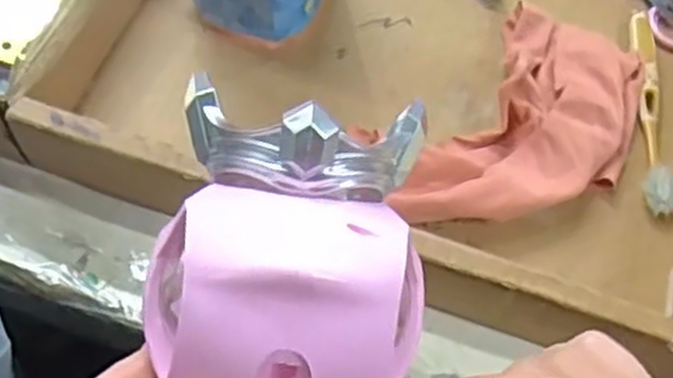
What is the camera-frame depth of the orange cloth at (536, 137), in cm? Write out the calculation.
Edges: (551, 17), (410, 224)
Actual span across the line of sight ≈ 13.7 cm
Span in the image = sqrt((551 - 410)^2 + (224 - 17)^2) = 250 px
Focal length ≈ 810 px
Depth = focal length * actual span / span in the image = 810 * 13.7 / 250 = 44.4 cm
